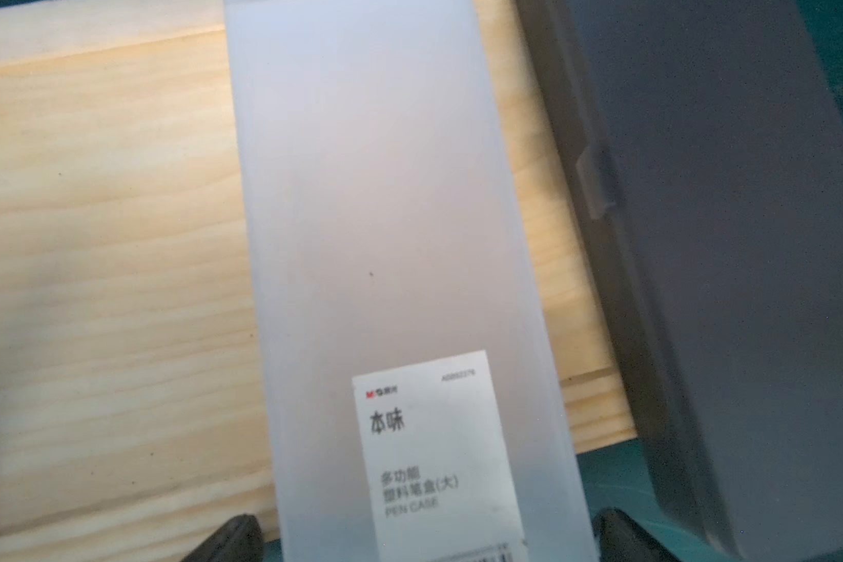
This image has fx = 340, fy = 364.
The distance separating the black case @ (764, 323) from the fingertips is 10.1 cm.
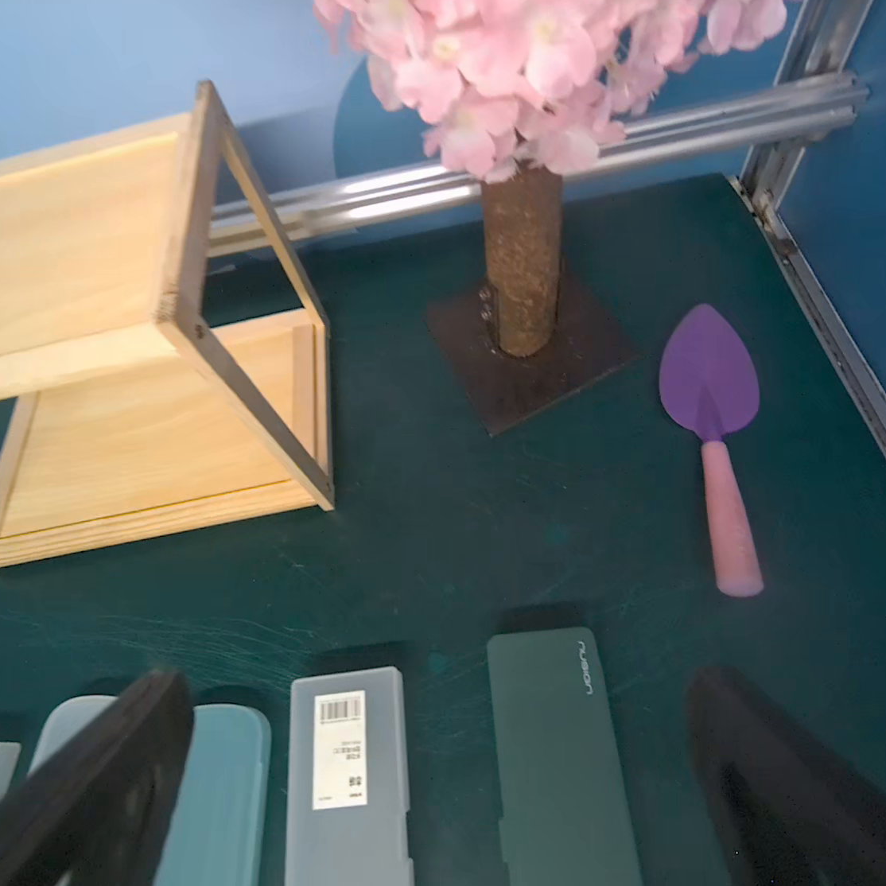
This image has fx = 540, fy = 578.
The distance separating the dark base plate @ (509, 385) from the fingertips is 38.1 cm.
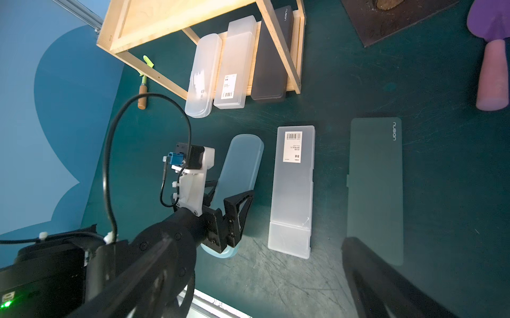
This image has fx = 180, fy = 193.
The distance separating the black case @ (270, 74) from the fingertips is 33.9 cm.
